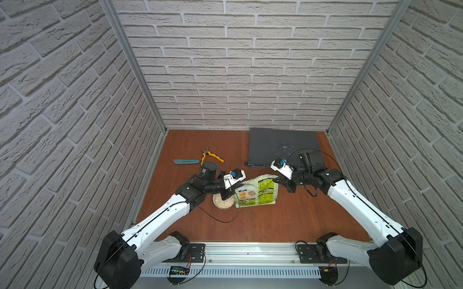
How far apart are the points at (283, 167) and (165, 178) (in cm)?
67.8
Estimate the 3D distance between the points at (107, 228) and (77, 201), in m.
0.222
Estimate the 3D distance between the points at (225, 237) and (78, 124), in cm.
72.2
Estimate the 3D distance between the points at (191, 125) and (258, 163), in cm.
56.0
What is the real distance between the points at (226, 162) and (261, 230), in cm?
42.3
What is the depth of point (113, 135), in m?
0.767
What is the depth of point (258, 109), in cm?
114.3
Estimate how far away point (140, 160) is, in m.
0.989
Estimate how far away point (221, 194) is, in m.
0.691
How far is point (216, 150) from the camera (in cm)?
112.5
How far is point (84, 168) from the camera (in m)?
0.621
